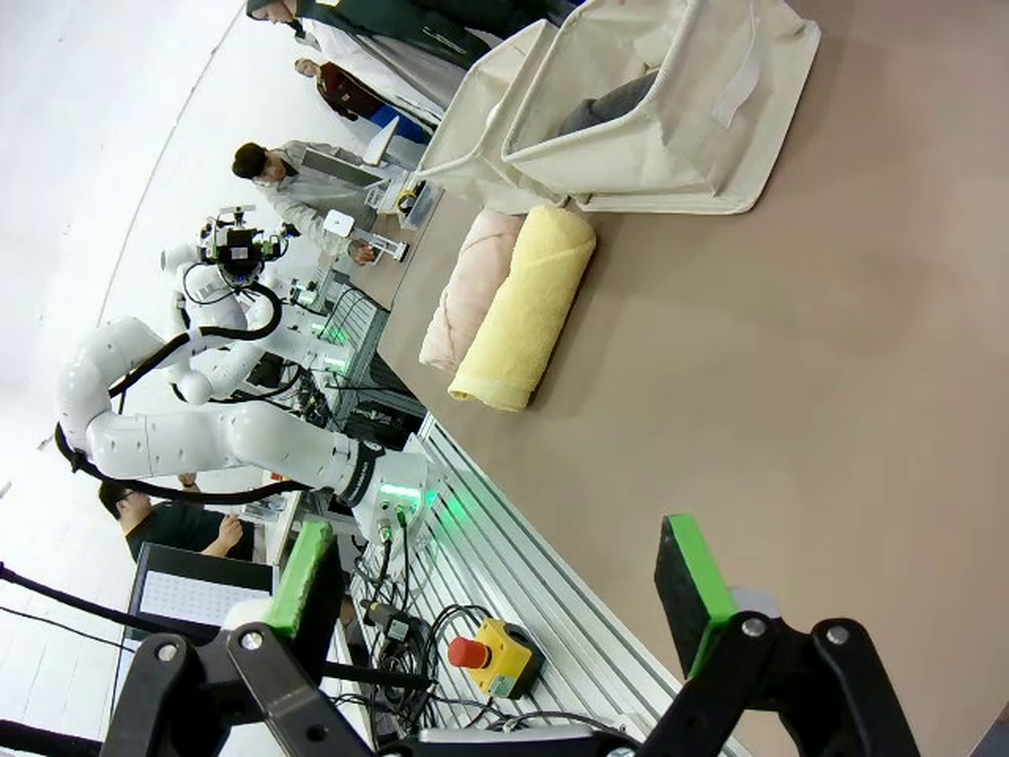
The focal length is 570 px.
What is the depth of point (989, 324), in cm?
22.8
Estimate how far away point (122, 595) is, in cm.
358.5
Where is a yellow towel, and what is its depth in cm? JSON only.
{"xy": [502, 366], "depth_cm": 55.9}
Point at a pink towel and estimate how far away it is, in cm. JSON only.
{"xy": [484, 256], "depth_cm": 69.6}
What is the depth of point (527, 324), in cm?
55.7
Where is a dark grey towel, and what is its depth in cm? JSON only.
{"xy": [610, 103], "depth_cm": 51.2}
